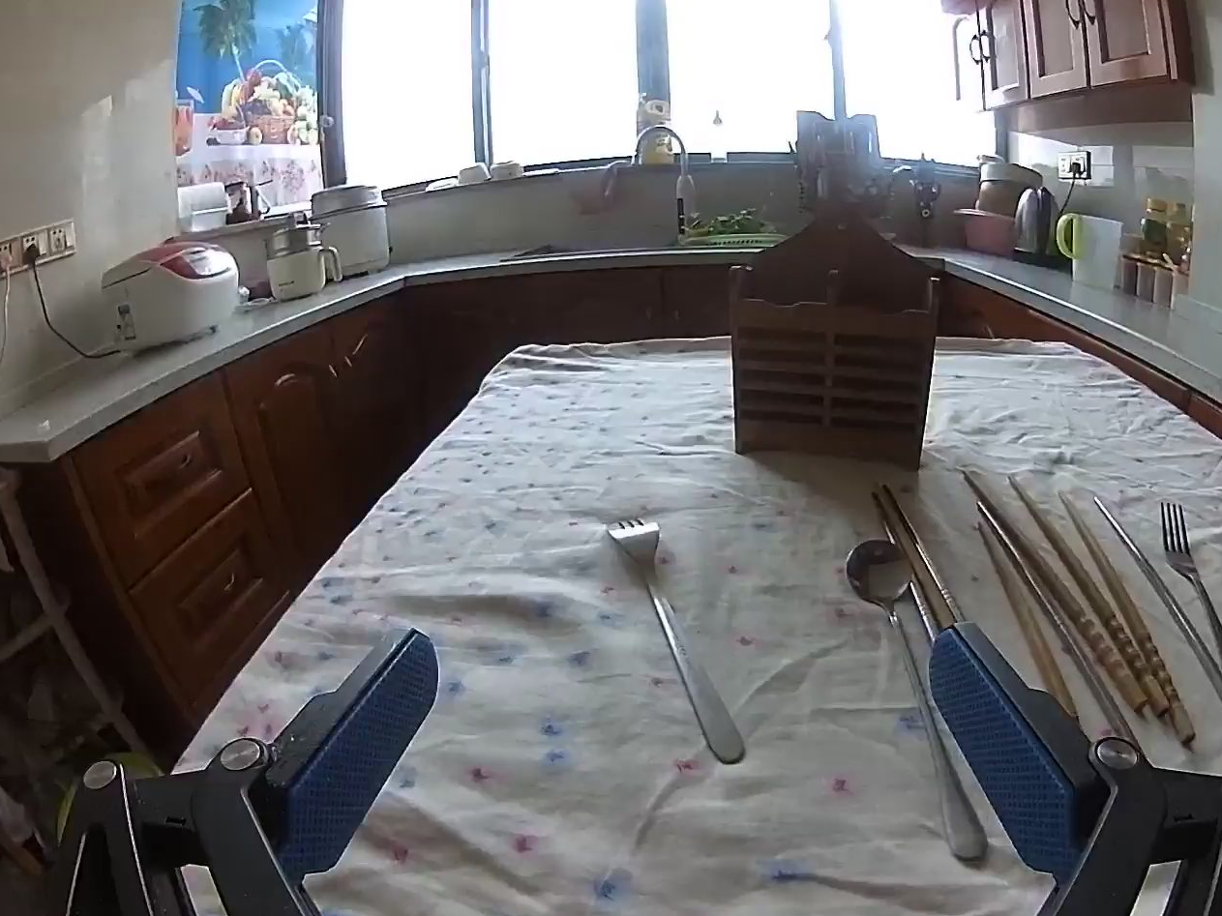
Along the viewing direction, how far away is the slatted wooden utensil holder? ~38.7 cm.
Measure the straight-line distance from the thin metal utensil near [636, 536] to the wooden stick near [1049, 579]. ~23.2 cm.
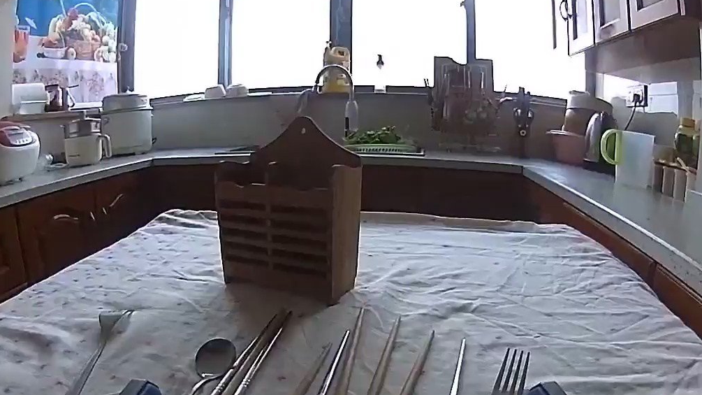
Along the viewing direction, how far away is the slatted wooden utensil holder? ~42.0 cm.
Measure the straight-line distance from the slatted wooden utensil holder near [288, 208] to the spoon near [114, 321]. ~20.2 cm.
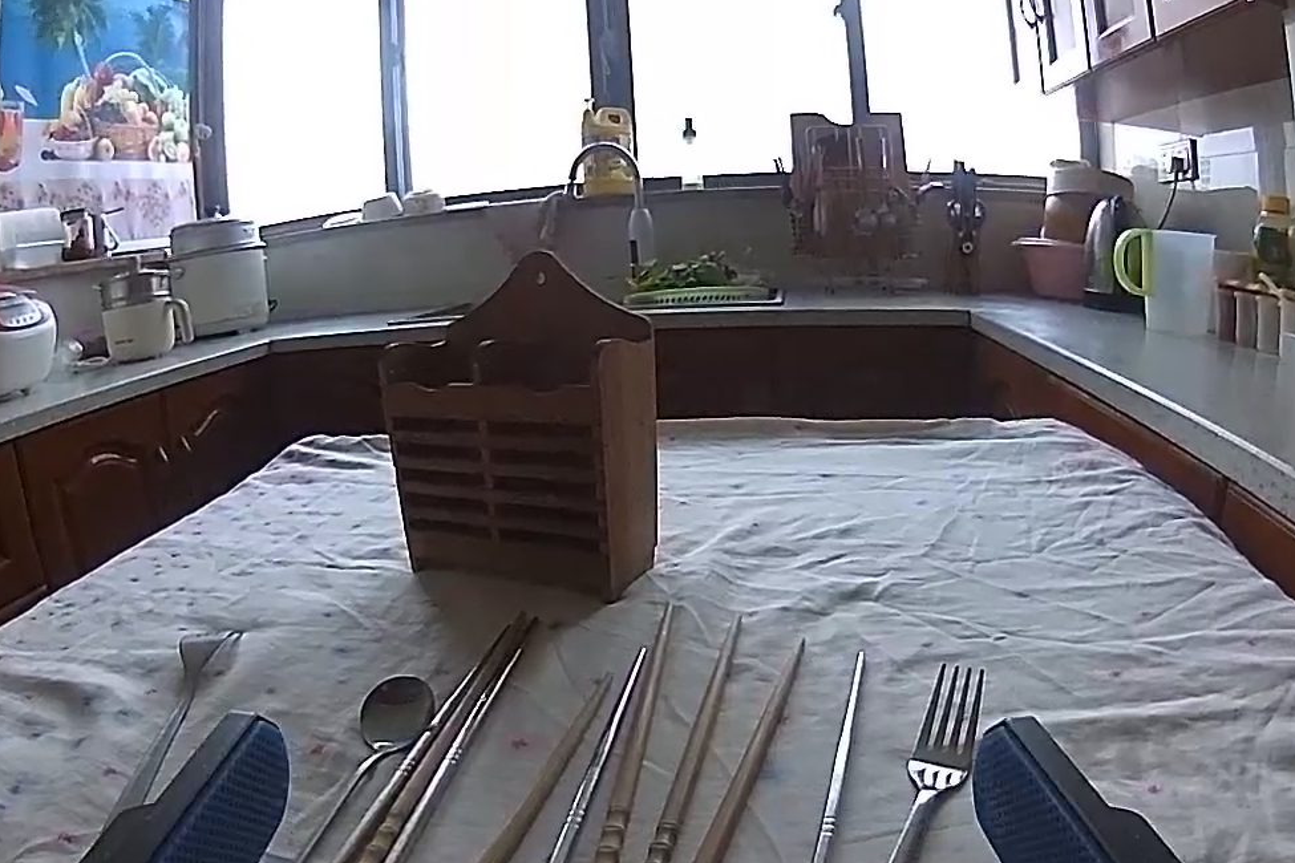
Along the viewing direction, how far away is the slatted wooden utensil holder? ~42.4 cm.
Measure the straight-line distance from the steel fork near [939, 765] to the slatted wooden utensil holder near [526, 417]. ~26.4 cm.
